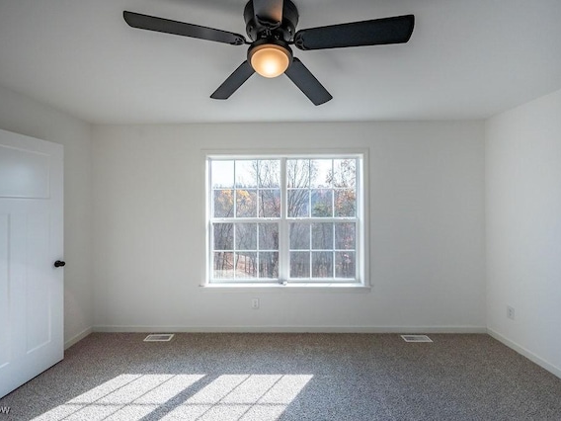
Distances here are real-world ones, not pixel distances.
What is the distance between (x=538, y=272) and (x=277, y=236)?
2486 millimetres

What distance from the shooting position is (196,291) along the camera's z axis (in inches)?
132

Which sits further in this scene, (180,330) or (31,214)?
(180,330)

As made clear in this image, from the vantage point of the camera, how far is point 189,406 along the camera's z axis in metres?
2.07

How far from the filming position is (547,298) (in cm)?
264

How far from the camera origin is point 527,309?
283 centimetres

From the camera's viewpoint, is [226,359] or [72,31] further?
[226,359]

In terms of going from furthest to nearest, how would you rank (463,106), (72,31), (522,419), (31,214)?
(463,106) > (31,214) > (522,419) > (72,31)

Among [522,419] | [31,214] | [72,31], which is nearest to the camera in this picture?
[72,31]

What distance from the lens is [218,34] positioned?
140cm

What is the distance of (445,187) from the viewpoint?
11.1 ft

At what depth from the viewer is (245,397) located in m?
2.19

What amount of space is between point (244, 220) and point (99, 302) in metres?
1.90

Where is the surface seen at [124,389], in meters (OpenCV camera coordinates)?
(-1.20, 1.38, 2.25)

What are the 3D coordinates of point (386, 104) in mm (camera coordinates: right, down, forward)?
(1002, -1007, 2845)

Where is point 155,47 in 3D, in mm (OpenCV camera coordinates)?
(-781, -1013, 1825)

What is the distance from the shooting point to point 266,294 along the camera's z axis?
3.36 meters

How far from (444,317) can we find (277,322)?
6.13ft

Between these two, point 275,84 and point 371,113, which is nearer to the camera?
point 275,84

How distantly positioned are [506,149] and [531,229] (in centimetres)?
85

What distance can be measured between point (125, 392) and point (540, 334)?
3.51m

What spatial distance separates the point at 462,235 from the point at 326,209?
4.99 ft

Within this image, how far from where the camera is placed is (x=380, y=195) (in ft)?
11.1
